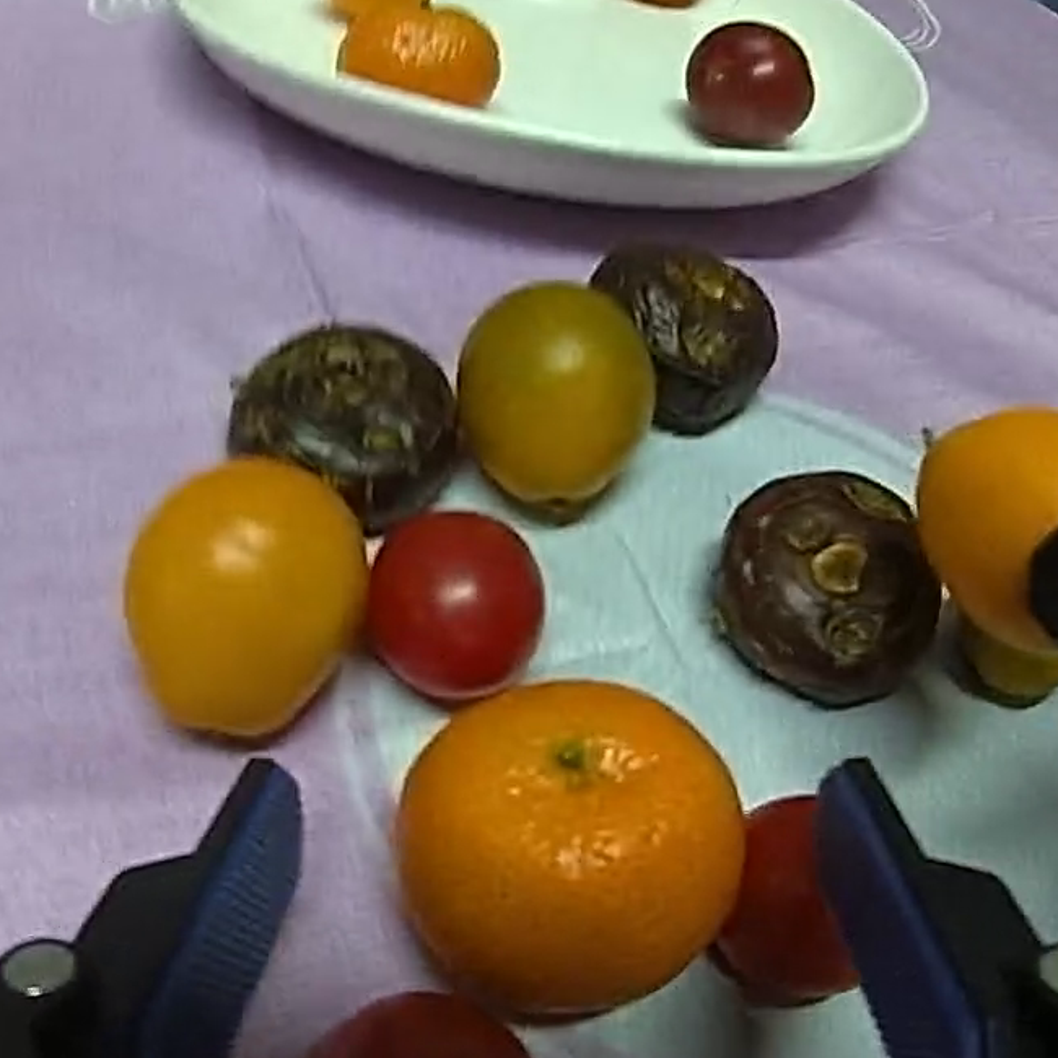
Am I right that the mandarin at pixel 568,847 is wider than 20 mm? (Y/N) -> Y
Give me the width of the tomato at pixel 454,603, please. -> 26 mm
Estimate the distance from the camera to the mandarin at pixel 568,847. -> 108 mm
